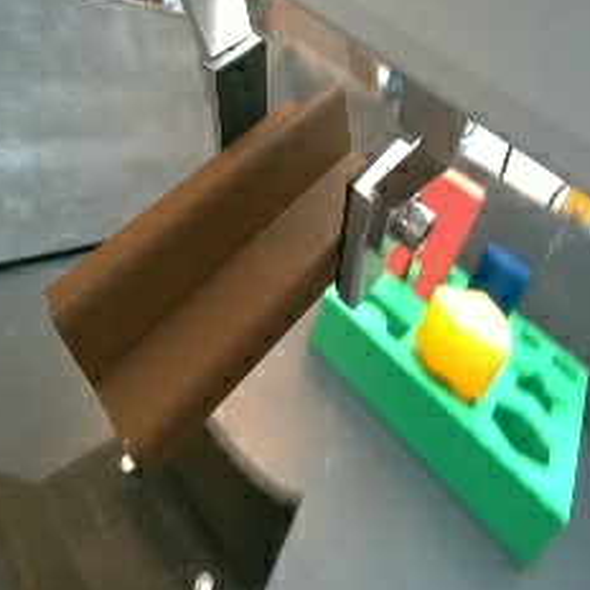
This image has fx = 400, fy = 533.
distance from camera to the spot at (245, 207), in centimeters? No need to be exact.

14 cm.

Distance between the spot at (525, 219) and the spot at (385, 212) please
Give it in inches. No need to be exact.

Roughly 18 in in a straight line.

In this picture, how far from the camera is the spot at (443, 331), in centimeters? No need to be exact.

33 cm or so.

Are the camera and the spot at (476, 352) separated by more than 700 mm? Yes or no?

No

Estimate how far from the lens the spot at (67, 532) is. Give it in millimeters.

It's roughly 211 mm from the lens.

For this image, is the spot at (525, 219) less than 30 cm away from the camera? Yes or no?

No

